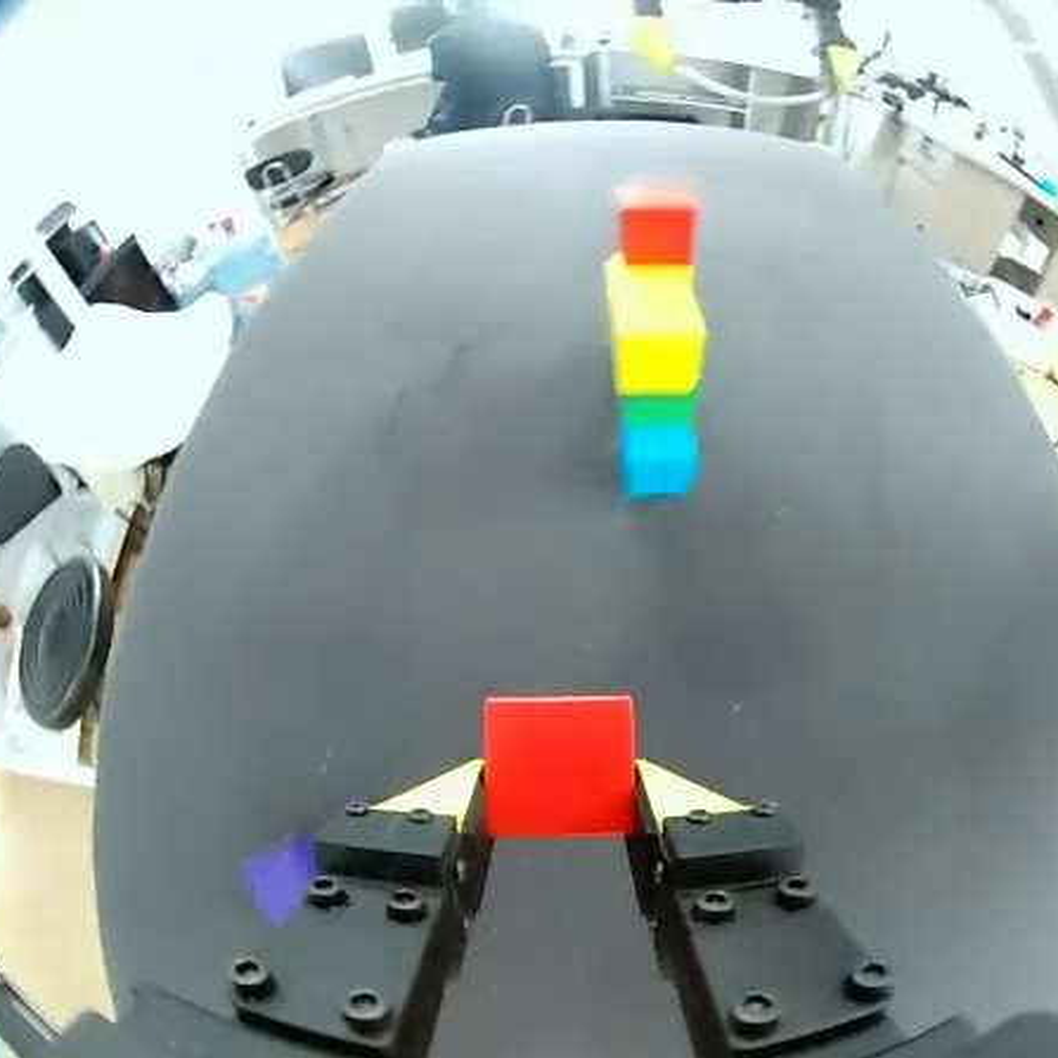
### Need depth of the red cube located at (559, 756) from the camera. Report lengths in cm. Tell me briefly.
Roughly 10.0 cm from the viewpoint.

### Set the gripper width for the blue cube located at (659, 455): how wide is it, in cm? Tell me briefly.
Close to 3.5 cm.

### From this vantage point, how far off is the blue cube located at (659, 455), in cm? Tell me briefly.
About 21.4 cm from the camera.

